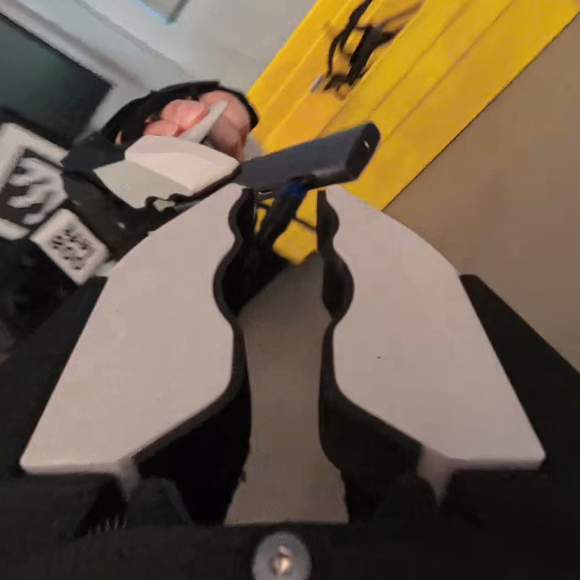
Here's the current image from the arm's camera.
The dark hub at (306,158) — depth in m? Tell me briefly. Somewhere near 0.155m.
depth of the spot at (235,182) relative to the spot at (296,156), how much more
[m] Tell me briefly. 0.027m farther.
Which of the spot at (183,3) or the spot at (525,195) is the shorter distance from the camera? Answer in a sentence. The nearer one is the spot at (525,195).
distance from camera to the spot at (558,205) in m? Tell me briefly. Roughly 0.289m from the viewpoint.
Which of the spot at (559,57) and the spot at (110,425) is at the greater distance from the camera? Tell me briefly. Looks like the spot at (559,57).
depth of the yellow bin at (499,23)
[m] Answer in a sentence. It's about 0.317m away.
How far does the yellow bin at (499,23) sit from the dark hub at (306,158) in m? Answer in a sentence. I get 0.255m.
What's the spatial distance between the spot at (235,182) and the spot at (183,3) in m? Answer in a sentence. My estimate is 2.909m.
